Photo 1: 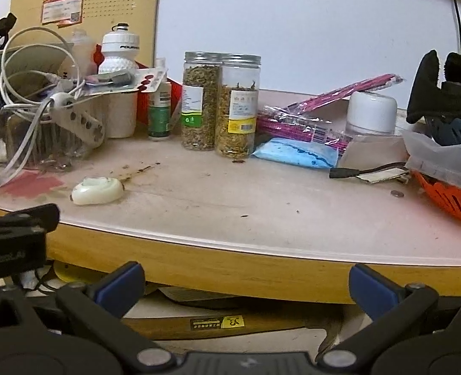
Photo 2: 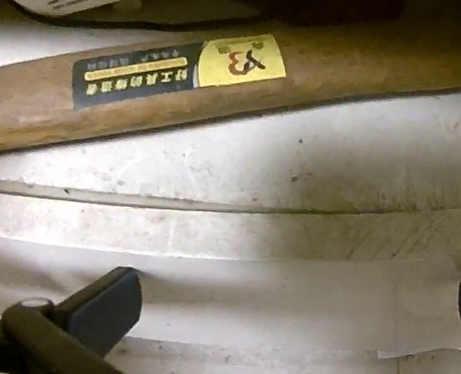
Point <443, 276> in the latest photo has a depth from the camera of 5 in.
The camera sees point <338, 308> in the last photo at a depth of 6 in.
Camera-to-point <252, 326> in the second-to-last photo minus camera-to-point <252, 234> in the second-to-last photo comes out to 4 in.
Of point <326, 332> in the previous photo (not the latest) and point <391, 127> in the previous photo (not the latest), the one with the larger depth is point <391, 127> in the previous photo (not the latest).
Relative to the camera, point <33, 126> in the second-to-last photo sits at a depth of 12 in.
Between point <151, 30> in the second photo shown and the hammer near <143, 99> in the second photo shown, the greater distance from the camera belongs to point <151, 30> in the second photo shown.
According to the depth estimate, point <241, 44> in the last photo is 6 in from the camera.
